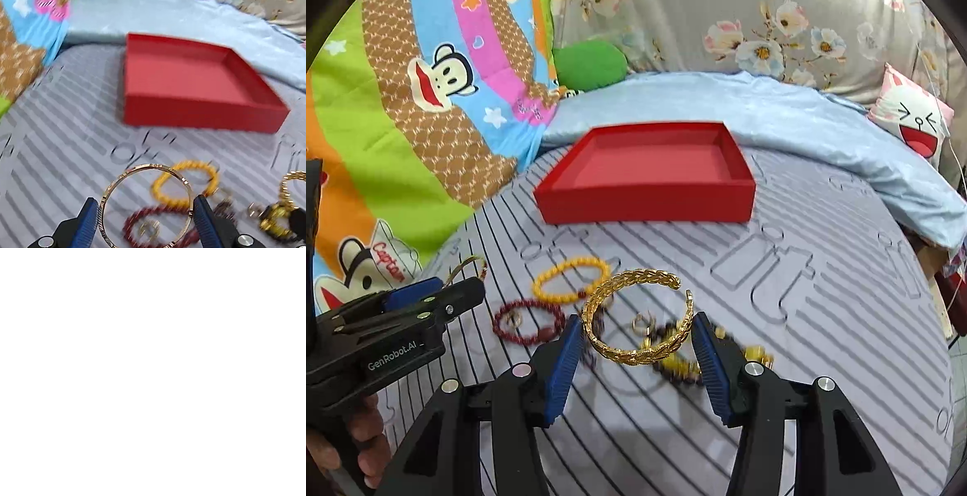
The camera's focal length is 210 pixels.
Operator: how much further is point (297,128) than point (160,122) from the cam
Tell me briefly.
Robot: Close to 6.8 cm.
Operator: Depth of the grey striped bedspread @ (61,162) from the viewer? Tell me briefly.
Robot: That's 20.9 cm.
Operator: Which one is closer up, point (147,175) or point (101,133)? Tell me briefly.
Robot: point (147,175)
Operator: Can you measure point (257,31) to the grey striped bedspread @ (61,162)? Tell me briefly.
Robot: About 98.4 cm, straight-line.
